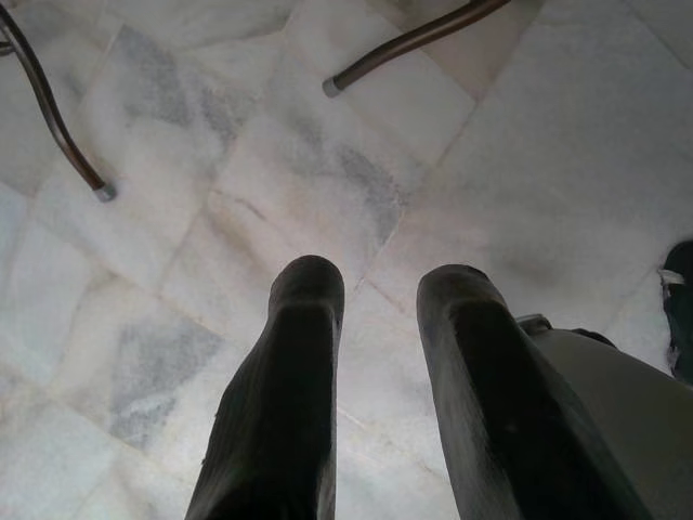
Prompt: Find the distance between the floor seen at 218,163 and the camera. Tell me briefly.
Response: Estimated at 26.4 inches.

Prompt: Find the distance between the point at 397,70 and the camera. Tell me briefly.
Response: Estimated at 24.4 inches.

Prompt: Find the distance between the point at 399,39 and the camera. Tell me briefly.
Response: Estimated at 22.1 inches.

